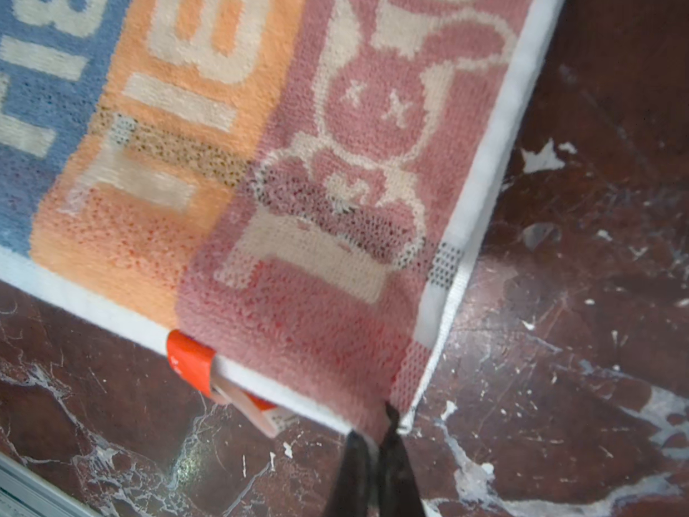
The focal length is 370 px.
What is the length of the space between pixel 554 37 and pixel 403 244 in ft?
0.230

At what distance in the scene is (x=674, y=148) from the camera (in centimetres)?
9.8

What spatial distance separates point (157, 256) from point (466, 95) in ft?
0.301

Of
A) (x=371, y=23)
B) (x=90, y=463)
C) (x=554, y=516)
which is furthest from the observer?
(x=90, y=463)

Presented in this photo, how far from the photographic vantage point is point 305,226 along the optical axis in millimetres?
106

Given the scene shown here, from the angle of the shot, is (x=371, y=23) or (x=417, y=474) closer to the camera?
(x=371, y=23)

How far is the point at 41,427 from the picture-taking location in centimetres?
29.5

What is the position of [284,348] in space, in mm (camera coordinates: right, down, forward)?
(-14, 20, 95)

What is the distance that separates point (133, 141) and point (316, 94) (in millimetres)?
60

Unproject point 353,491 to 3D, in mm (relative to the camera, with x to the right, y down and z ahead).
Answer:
(2, 41, 74)

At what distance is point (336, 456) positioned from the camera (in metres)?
0.191

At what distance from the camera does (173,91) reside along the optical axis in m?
0.117

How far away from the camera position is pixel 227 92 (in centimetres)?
11.2

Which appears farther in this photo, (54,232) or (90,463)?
(90,463)

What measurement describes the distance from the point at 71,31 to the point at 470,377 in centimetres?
18.3

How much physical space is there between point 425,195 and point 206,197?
2.46 inches

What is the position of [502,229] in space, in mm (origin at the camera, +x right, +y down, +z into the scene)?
(54, -9, 124)

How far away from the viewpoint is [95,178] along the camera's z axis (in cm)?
11.7

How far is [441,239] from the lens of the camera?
3.93 inches

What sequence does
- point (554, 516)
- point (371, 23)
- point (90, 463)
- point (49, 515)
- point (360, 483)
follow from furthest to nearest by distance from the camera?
point (49, 515) → point (90, 463) → point (554, 516) → point (371, 23) → point (360, 483)

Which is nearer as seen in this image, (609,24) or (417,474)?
(609,24)

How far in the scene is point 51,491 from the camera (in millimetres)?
324

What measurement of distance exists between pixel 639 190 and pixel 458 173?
0.058 meters
